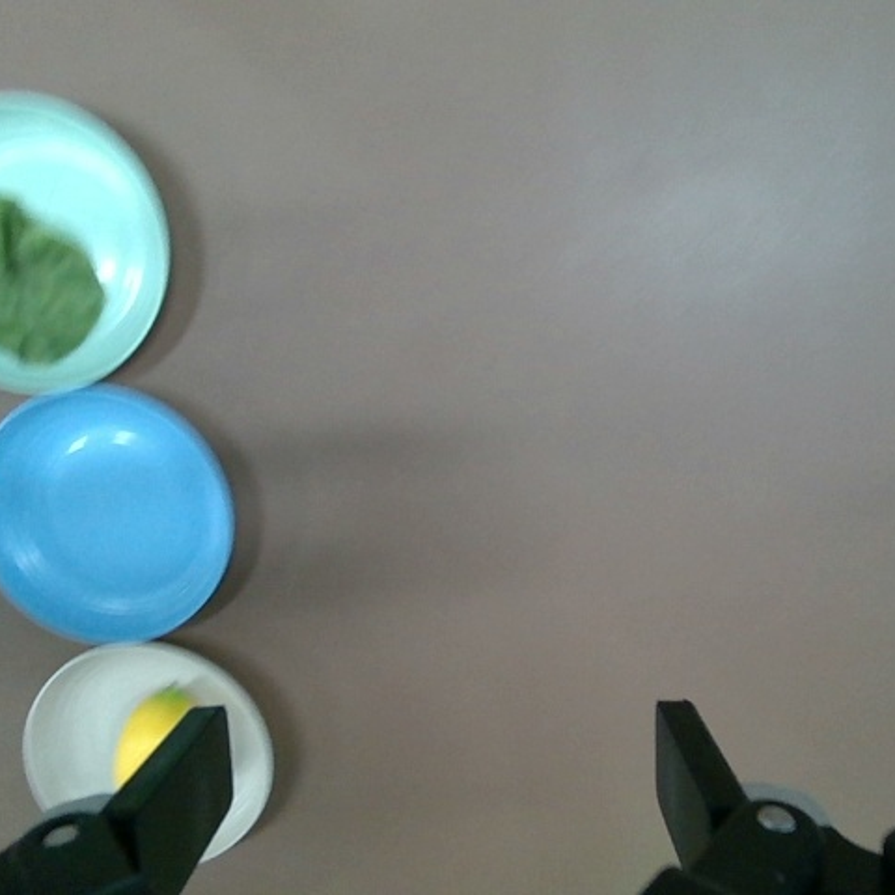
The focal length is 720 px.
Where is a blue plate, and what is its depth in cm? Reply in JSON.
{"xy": [101, 498], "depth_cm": 54.4}
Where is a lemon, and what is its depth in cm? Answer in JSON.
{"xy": [155, 718], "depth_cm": 52.8}
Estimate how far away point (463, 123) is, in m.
0.497
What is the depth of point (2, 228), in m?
0.504
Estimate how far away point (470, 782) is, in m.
0.591
